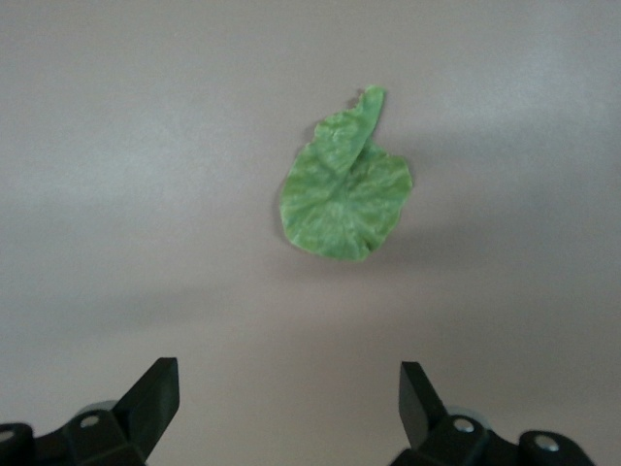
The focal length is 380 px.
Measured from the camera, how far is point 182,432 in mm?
375

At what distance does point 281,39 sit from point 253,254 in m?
0.185

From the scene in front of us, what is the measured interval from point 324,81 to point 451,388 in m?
0.319

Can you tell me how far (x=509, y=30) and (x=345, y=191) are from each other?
0.193 metres

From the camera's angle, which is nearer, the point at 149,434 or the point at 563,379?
the point at 149,434

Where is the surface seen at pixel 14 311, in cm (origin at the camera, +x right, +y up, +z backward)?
(-27.7, -6.8, -34.5)

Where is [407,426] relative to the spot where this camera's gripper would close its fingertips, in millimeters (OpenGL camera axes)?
(45, -7, 27)

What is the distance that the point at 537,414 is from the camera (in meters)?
0.386

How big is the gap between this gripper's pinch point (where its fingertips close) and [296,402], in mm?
232

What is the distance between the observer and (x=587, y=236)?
0.351 metres

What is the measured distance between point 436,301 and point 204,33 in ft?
1.024

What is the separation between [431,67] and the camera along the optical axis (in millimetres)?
318

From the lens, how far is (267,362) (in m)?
0.364

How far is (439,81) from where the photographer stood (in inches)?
12.59

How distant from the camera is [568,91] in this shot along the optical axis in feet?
1.066

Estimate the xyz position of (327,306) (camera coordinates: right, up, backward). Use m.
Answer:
(0.013, -0.065, -0.355)

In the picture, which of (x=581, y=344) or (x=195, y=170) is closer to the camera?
(x=195, y=170)

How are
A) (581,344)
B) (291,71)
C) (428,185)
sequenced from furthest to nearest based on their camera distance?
(581,344)
(428,185)
(291,71)

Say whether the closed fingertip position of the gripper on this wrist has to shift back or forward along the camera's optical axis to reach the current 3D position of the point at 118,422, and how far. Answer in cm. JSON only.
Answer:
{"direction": "back", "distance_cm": 5.0}

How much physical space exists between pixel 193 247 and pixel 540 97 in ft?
1.096

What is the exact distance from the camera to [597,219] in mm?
348

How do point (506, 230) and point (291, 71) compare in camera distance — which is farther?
point (506, 230)

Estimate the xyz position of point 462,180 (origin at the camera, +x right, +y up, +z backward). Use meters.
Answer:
(0.134, 0.051, -0.337)

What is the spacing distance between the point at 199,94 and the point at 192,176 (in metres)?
0.069

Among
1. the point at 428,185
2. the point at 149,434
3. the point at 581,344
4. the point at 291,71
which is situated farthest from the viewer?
the point at 581,344

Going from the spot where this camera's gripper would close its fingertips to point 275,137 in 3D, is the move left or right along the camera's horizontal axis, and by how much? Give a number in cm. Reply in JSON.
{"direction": "left", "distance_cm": 2.3}

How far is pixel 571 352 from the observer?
14.73 inches
